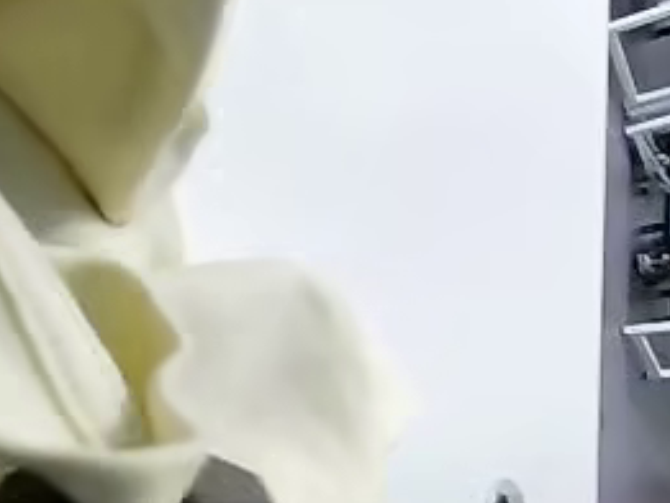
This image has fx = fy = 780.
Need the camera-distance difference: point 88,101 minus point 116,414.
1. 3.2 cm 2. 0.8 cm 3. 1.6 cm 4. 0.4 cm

1. 3.2 cm

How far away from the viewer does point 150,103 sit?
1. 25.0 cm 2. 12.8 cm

2. 12.8 cm

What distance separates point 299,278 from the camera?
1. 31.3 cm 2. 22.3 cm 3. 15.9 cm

3. 15.9 cm

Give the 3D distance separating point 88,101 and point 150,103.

1.0 cm.

